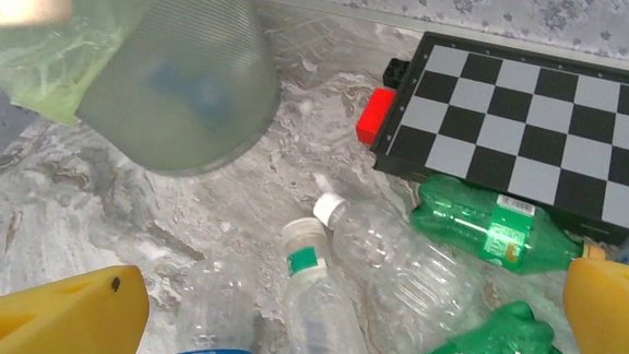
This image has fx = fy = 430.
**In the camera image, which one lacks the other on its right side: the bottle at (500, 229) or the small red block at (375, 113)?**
the bottle

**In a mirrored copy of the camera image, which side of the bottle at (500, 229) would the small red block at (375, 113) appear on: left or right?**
right

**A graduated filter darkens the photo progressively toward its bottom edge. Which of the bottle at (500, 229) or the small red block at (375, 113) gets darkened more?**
the bottle

